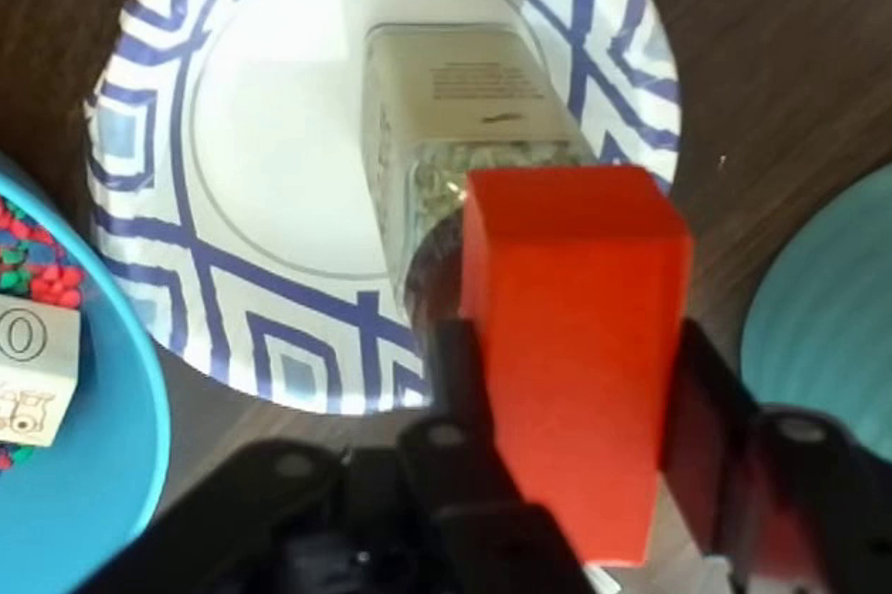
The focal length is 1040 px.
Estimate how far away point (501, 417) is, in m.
0.156
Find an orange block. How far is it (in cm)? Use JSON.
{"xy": [577, 244], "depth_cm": 14.8}
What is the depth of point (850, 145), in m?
0.318
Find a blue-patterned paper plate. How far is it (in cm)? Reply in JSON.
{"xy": [237, 237], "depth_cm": 30.4}
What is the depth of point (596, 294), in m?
0.150
